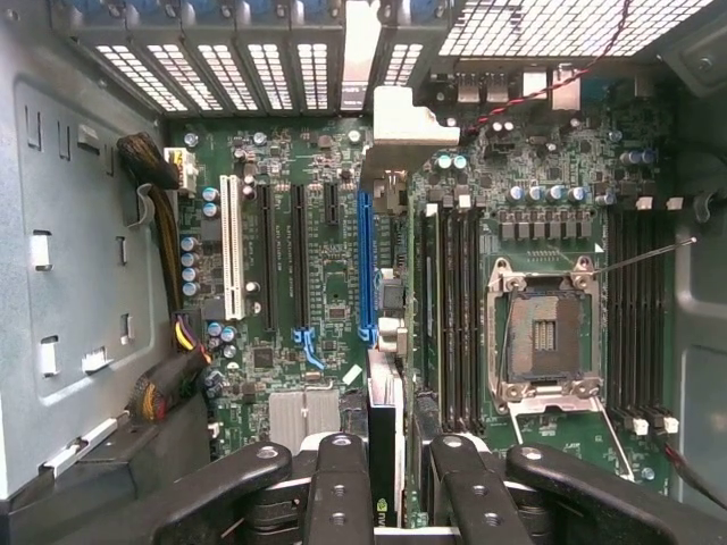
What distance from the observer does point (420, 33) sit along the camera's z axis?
0.584ft

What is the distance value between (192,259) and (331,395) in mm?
120

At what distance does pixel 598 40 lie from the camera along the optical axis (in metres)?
0.231

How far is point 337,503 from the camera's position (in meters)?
0.081

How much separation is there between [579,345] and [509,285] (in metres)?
0.065

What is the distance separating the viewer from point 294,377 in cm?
28.4

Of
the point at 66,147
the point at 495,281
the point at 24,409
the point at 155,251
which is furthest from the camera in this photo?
the point at 495,281

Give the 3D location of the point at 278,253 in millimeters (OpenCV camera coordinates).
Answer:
(-52, -15, 278)

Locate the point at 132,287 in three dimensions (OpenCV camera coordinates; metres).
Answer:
(-0.118, 0.005, 0.229)

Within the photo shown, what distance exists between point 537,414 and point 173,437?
224mm

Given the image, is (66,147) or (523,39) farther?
(523,39)

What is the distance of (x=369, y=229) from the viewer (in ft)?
0.901

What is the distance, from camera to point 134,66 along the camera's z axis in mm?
198

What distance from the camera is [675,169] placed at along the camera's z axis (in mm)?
295

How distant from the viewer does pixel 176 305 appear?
27.2 cm

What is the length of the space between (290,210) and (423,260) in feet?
0.292

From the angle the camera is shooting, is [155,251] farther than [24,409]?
Yes

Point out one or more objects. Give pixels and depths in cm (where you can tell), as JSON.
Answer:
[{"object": "empty CPU socket", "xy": [545, 334], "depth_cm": 29.2}, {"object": "gpu", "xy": [385, 436]}]
